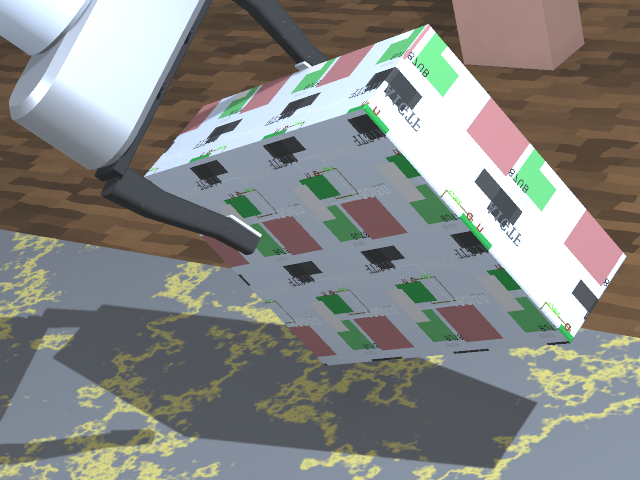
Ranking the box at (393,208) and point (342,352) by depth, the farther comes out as point (342,352).
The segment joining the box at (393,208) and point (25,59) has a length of 3073 mm.
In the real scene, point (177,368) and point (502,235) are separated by 345 mm, point to point.
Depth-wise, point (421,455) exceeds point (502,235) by 135 mm.
